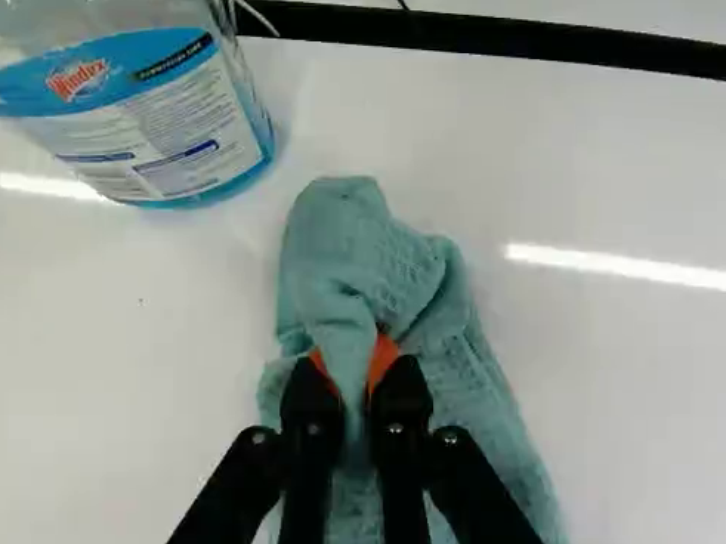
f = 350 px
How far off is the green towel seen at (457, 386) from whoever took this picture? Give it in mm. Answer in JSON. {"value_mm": 166}
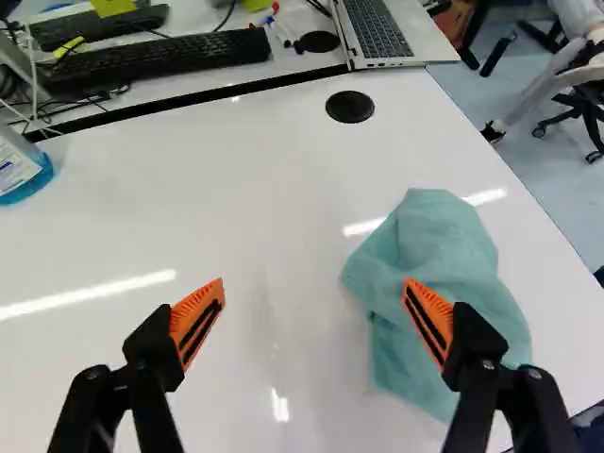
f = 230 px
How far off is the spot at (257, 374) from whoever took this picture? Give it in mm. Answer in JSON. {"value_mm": 235}
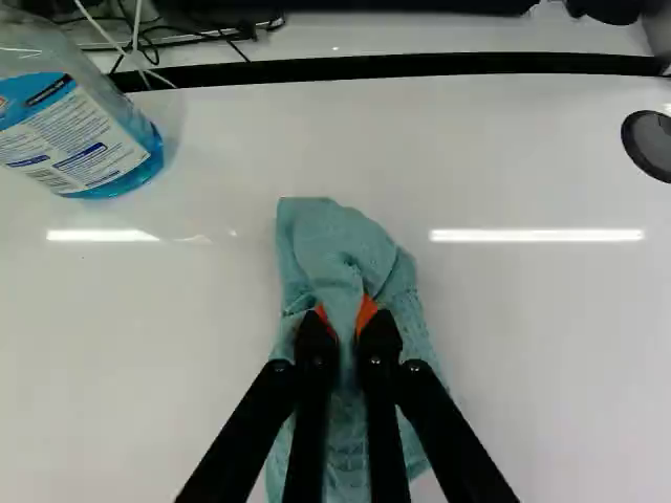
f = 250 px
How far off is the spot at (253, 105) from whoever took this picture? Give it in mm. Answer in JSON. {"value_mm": 273}
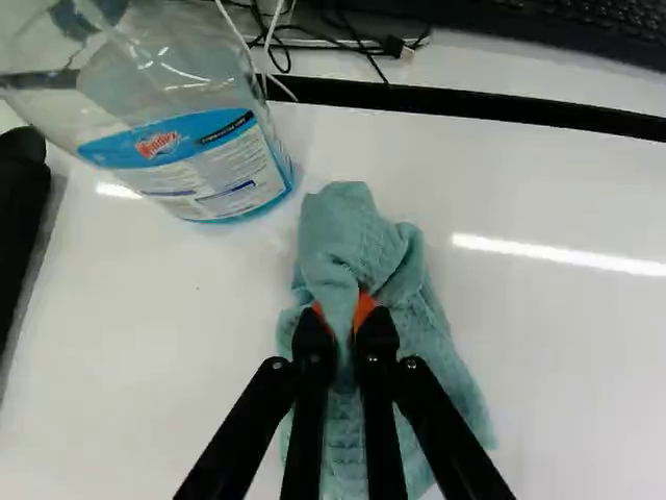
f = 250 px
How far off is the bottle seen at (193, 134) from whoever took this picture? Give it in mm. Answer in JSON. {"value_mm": 127}
